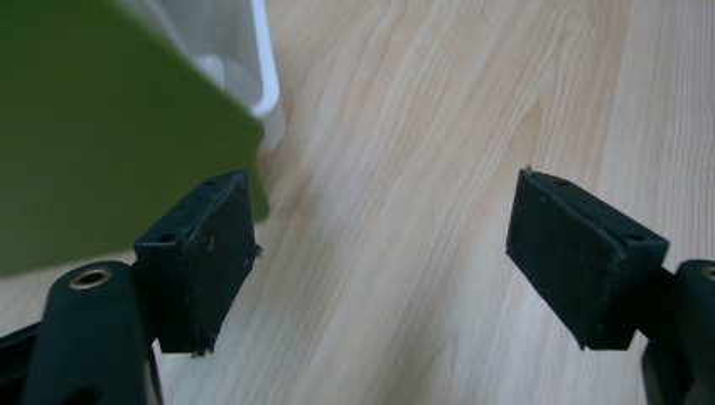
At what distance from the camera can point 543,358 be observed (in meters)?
0.142

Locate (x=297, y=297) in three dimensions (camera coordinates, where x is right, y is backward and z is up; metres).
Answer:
(-0.025, -0.160, -0.042)

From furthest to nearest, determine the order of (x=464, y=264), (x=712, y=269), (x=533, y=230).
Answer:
(x=464, y=264), (x=533, y=230), (x=712, y=269)

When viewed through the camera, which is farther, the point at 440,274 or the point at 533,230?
the point at 440,274

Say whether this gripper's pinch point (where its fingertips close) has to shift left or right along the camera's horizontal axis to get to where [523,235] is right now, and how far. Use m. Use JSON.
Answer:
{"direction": "right", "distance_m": 0.035}

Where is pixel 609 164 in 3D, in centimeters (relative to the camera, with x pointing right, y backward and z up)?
(13.3, -19.0, 2.0)

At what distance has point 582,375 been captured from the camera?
139 millimetres

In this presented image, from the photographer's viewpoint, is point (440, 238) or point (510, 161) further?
point (510, 161)

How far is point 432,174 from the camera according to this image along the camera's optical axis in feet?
0.627

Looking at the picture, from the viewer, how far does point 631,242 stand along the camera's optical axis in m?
0.067

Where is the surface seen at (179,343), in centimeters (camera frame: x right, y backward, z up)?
(-3.6, -7.4, -2.9)

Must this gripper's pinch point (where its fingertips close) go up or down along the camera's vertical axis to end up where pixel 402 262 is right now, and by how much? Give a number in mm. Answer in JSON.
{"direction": "down", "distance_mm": 21}

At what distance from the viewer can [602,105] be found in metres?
0.212

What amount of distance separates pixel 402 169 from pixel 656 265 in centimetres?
13.3

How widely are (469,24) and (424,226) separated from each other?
16.8 centimetres

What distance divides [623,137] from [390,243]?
144 millimetres

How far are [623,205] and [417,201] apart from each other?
0.329 feet

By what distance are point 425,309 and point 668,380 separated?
9.6cm

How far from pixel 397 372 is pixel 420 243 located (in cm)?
5.7

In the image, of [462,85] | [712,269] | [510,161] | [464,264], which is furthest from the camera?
[462,85]

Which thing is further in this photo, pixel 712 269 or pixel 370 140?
pixel 370 140

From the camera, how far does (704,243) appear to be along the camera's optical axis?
166 mm

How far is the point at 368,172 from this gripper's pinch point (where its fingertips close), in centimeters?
8.4

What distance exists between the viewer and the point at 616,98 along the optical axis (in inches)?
8.44

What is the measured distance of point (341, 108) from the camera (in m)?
0.219

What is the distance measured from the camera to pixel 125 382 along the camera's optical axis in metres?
0.048

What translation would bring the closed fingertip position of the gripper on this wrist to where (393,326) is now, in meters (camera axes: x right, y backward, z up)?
(0.005, -0.040, -0.045)
